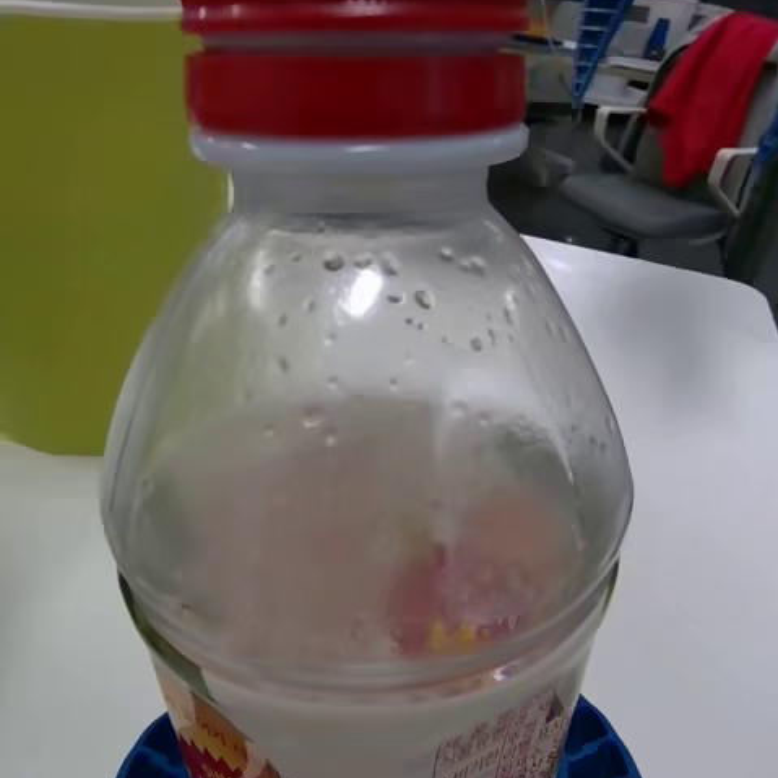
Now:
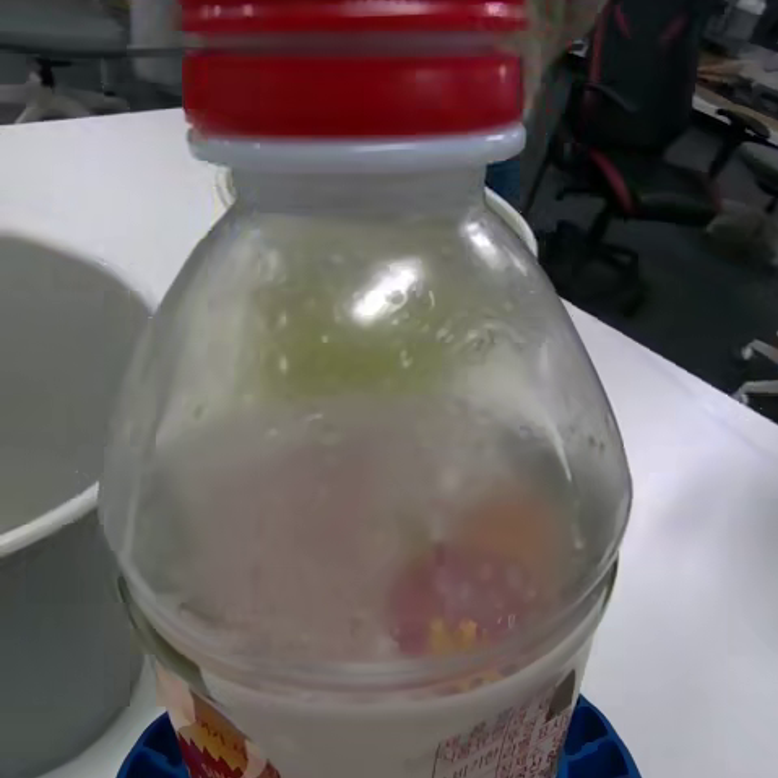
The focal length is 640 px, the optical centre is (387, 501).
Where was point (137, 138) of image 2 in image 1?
out of view
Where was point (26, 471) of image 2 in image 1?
out of view
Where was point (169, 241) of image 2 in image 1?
out of view
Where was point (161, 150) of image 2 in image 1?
out of view
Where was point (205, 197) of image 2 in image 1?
out of view
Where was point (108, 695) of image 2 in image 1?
out of view
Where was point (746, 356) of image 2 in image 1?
hidden
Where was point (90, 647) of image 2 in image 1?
out of view
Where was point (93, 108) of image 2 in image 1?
out of view
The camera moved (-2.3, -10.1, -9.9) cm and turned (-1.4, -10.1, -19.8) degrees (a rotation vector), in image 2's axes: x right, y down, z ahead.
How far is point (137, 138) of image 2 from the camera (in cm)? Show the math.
Match in image 1: out of view, so can't triangulate
Estimated depth ≈ 91.1 cm
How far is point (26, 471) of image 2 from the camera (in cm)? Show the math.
Match in image 1: out of view, so can't triangulate
Estimated depth ≈ 38.8 cm
